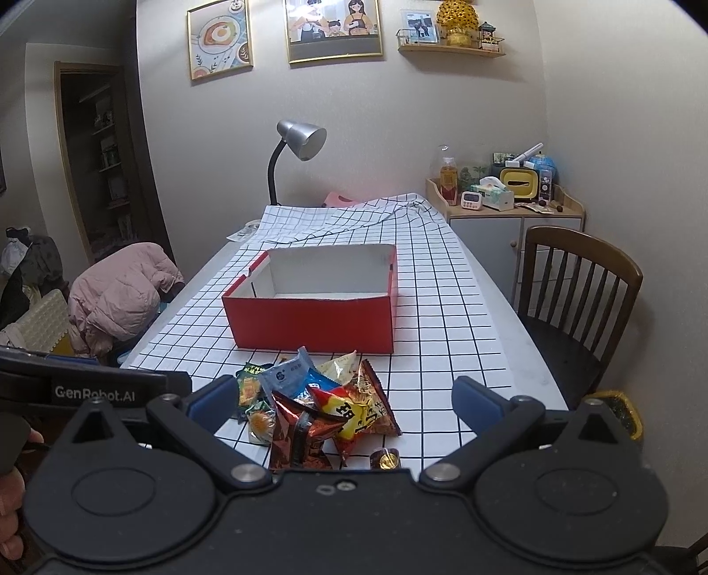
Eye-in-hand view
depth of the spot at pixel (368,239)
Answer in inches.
39.8
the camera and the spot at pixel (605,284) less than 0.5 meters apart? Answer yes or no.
No.
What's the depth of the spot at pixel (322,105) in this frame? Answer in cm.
118.9
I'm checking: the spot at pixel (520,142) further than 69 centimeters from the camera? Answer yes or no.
Yes.
